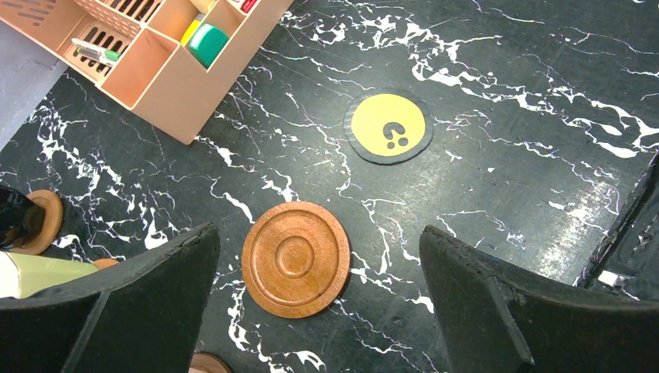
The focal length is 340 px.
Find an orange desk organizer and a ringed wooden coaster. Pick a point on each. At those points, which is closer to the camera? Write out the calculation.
Orange desk organizer: pixel (147, 62), depth ≈ 37.4 cm
Ringed wooden coaster: pixel (295, 259), depth ≈ 32.1 cm
Comparison: 32.1 < 37.4
Closer to the camera: ringed wooden coaster
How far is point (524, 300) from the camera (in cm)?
7.2
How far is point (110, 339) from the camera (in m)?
0.074
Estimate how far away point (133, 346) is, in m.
0.083
